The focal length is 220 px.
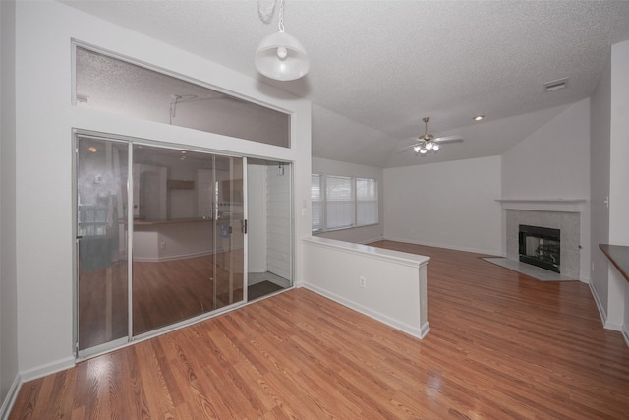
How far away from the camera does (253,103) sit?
10.2ft

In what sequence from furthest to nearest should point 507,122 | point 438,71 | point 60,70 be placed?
point 507,122 → point 438,71 → point 60,70

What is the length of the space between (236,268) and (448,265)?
4550mm

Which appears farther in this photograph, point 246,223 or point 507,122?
point 507,122

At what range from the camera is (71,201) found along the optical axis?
1.89m

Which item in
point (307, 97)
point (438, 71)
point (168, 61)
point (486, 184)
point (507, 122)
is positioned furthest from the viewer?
point (486, 184)

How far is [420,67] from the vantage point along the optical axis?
273cm

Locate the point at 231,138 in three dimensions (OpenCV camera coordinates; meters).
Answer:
(-1.08, -0.93, 2.81)

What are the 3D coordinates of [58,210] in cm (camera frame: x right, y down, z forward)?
(-217, 1, 183)

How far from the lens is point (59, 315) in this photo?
1.85 metres

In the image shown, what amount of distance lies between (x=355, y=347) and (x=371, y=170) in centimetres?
617

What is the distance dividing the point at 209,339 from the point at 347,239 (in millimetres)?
4853

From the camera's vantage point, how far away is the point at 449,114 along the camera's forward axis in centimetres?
428

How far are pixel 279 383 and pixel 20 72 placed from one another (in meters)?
3.17

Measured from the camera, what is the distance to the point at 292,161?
3.50 m

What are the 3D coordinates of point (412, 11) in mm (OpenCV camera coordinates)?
(856, -1738, 1894)

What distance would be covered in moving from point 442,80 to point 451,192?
14.2 ft

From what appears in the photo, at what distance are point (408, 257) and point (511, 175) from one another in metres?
5.04

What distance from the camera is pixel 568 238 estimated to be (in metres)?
4.17

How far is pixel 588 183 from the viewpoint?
3.84 metres

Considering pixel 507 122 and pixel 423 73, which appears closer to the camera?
pixel 423 73

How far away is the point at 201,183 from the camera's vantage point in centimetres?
267

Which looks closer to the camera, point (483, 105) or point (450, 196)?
point (483, 105)
